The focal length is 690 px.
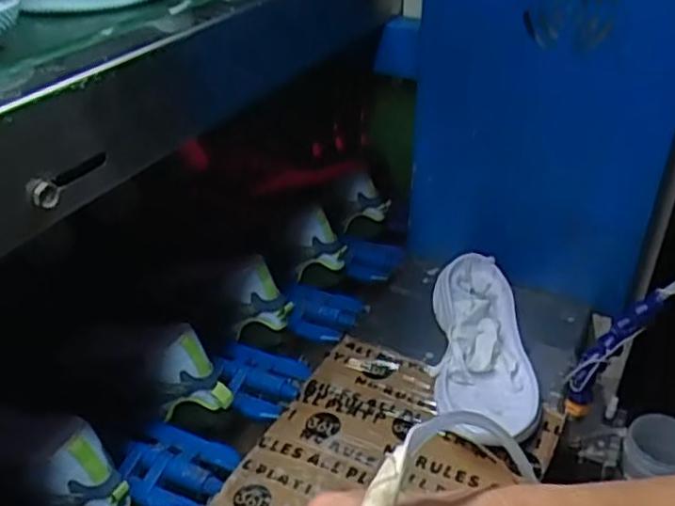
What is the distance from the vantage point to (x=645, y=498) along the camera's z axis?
34.4 cm

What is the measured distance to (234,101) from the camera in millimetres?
1017

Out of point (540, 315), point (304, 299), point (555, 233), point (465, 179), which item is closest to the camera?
point (540, 315)

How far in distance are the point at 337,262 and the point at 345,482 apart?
0.358 meters

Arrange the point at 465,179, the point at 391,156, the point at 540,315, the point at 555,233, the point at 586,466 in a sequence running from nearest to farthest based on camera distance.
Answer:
the point at 586,466
the point at 540,315
the point at 391,156
the point at 465,179
the point at 555,233

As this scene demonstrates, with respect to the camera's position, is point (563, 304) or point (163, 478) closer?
point (163, 478)

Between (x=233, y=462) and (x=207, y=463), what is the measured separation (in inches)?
1.02

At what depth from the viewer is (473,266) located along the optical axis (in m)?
0.835

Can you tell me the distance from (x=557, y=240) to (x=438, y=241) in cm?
23.6

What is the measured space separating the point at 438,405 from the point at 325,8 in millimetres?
441

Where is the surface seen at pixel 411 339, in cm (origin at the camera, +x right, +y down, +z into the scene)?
(8.4, 9.7, 78.6)

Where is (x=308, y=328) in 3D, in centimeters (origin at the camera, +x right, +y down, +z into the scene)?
(-3.7, 9.6, 88.0)

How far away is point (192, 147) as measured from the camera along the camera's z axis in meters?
1.127

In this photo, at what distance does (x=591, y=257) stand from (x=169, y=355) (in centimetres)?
100.0

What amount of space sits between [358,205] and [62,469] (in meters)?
0.574

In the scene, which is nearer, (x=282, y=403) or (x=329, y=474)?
(x=329, y=474)

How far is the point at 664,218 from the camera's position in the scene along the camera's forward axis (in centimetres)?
90.6

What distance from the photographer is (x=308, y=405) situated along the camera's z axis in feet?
2.307

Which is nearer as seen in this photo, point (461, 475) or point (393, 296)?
point (461, 475)

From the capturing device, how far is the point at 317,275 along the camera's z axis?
946 millimetres

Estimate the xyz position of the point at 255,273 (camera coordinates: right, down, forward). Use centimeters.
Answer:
(-9.4, 2.3, 79.7)

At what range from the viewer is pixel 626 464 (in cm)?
72.7

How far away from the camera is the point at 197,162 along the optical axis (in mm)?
1139
